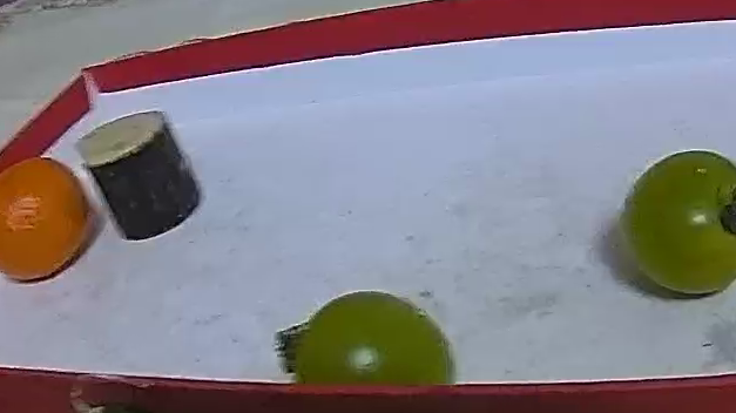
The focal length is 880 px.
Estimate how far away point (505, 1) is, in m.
0.314
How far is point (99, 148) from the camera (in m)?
0.290
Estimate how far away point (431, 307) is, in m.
0.235
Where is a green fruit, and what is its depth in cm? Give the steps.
Location: (697, 216)
Edge pixels: (654, 283), (730, 161)
Size in the image = √((730 − 654)² + (283 − 161)²) = 144 px
Real size ≈ 3.5 cm
Depth = focal length × real size ÷ size in the image = 880 × 3.5 ÷ 144 = 21.4 cm
